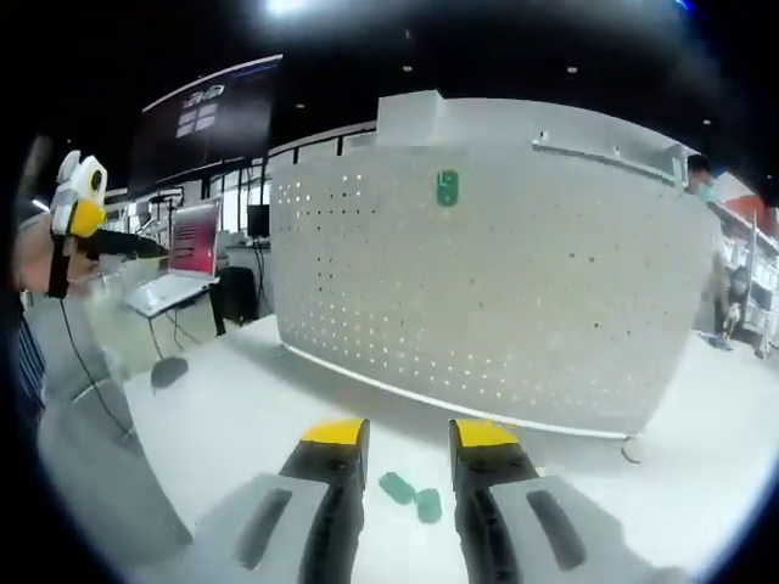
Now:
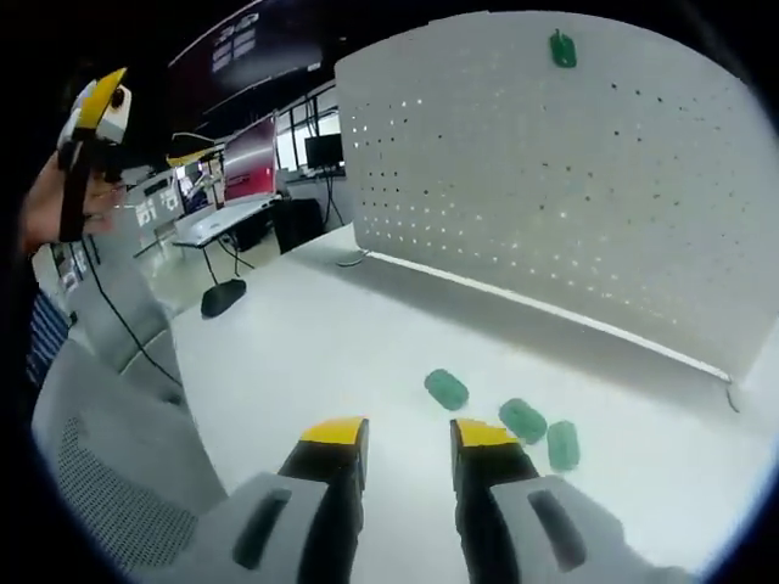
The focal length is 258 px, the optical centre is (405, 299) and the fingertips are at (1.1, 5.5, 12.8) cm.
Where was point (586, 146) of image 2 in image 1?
[471, 273]
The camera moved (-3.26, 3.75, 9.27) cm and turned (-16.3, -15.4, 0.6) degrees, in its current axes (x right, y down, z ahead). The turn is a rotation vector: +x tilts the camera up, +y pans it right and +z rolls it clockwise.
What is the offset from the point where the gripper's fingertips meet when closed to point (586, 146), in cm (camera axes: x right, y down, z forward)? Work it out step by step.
Same point in image 1: (471, 273)
Lens distortion: too large to triangulate
Estimated depth ≈ 17.3 cm
Right of the camera ≈ 17.8 cm
Down from the camera ≈ -15.0 cm
From the fingertips = (right, down, depth) - fingertips = (17.8, -15.0, 17.3) - (1.1, 5.5, 12.8) = (16.7, -20.5, 4.5) cm
Between the fingers? no
